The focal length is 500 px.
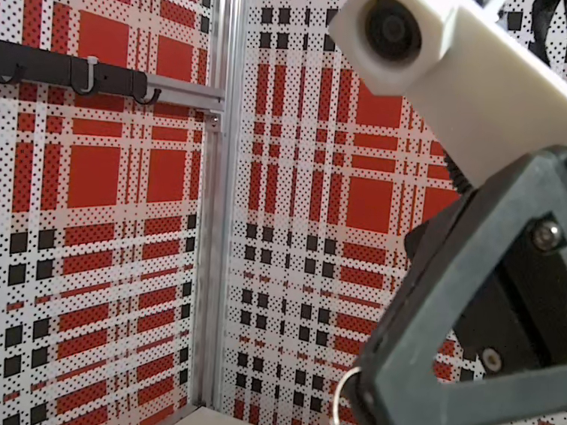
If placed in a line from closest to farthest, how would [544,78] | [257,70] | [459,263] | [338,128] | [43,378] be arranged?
[459,263], [544,78], [43,378], [338,128], [257,70]

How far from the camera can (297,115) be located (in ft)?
2.53

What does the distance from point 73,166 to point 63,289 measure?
141 mm

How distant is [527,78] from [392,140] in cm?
55.9

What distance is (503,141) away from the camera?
163 mm

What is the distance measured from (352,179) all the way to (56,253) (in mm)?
382

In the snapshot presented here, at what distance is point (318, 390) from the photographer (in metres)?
0.79

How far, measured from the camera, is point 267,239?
817 mm

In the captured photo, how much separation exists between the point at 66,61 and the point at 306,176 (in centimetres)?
33.7

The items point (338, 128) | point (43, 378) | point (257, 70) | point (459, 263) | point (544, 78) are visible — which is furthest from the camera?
point (257, 70)

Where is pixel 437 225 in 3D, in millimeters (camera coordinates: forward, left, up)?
(149, -48, -4)

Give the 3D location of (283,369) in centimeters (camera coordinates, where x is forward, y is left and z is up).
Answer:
(82.2, -0.7, -23.6)

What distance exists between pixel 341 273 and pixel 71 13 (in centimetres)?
45.0

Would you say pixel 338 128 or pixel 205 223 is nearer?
pixel 338 128

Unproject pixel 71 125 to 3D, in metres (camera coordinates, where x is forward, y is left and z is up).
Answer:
(0.637, 0.233, 0.092)

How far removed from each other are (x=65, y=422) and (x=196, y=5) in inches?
21.70

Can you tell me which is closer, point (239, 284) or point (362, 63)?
point (362, 63)

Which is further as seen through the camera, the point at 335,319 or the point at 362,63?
the point at 335,319

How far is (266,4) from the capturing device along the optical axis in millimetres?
786

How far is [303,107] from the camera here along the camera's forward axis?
766 millimetres

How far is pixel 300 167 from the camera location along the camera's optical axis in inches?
30.56

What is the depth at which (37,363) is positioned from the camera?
2.176ft

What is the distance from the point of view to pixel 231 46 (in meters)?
0.80
